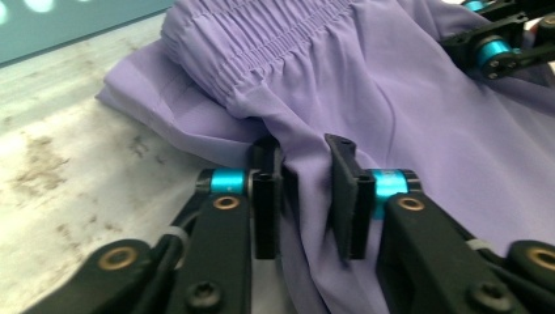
**Depth reading at the surface at column 257, row 92?**
roughly 8.6 cm

**At what distance from the camera does the surface at column 121, row 22 appear?**
roughly 13.2 cm

**I want to know how far the surface at column 361, row 296 is from the camera.**
roughly 7.9 cm

**Say the depth of the surface at column 261, row 64.**
roughly 9.6 cm

**what depth is the surface at column 479, row 56 at**
roughly 14.5 cm

